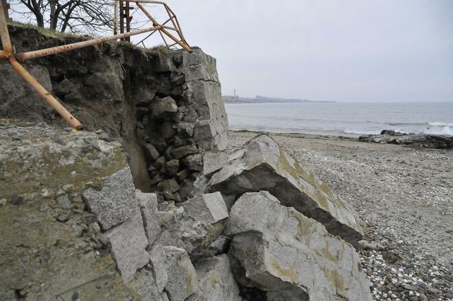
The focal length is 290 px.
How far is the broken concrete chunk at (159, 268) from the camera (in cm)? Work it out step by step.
Edge pixels: (156, 244), (161, 291)
True size ≈ 39.6 cm
Apparent size = sqrt((161 - 156)^2 + (291 - 244)^2) = 47 px
Depth = focal length * true size / apparent size = 290 * 39.6 / 47 = 244.3 cm
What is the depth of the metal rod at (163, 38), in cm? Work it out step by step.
Edge pixels: (158, 29), (167, 47)
True size ≈ 46.4 cm
Apparent size = sqrt((167 - 158)^2 + (47 - 29)^2) = 20 px
Depth = focal length * true size / apparent size = 290 * 46.4 / 20 = 672.8 cm
